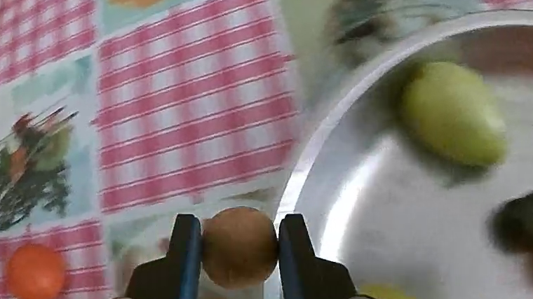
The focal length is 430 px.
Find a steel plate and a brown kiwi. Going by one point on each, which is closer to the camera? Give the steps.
Steel plate: pixel (307, 155), depth ≈ 17.4 cm
Brown kiwi: pixel (240, 244), depth ≈ 11.5 cm
Depths: 11.5 < 17.4
Closer: brown kiwi
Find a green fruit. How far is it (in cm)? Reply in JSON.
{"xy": [451, 114], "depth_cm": 15.7}
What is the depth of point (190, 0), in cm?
26.7
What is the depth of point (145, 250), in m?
0.21
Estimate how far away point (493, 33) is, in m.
0.17
